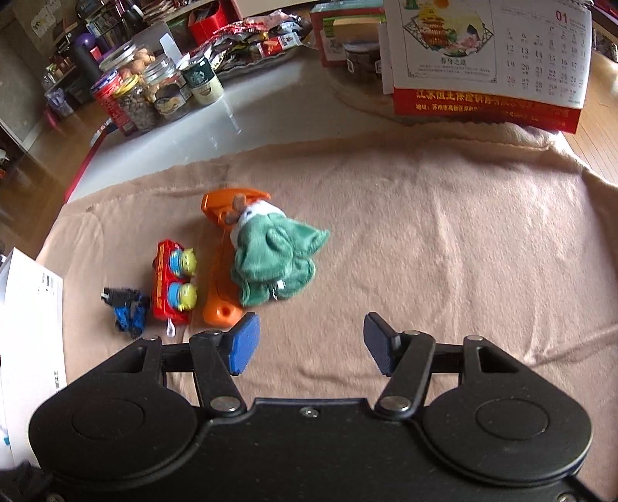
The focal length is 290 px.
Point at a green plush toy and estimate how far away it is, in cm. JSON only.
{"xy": [275, 246], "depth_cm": 22.5}
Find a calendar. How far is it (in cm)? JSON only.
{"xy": [466, 60], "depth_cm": 20.3}
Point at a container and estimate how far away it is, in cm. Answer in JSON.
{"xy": [131, 96], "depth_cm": 42.5}
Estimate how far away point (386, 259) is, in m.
0.256
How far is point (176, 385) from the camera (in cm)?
24.2
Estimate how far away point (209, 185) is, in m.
0.350
